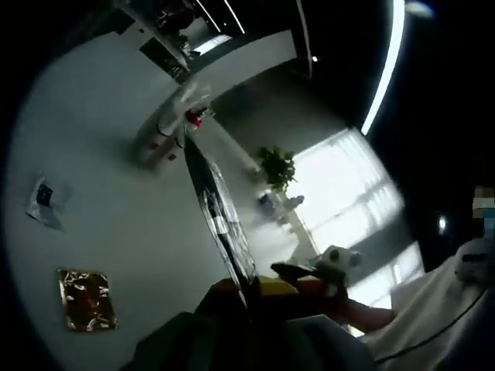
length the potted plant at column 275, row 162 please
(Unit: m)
around 0.347 m
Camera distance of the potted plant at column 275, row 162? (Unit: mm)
around 1180 mm
